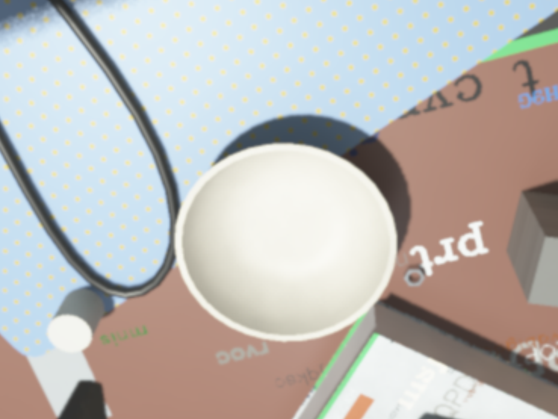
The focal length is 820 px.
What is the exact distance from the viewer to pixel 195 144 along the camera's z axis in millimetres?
414

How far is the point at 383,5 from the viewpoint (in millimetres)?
379

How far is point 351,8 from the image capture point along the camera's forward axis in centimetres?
38.0

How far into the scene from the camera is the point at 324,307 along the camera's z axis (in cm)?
42.8

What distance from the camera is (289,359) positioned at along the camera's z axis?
469 millimetres

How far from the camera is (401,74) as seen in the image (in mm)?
392
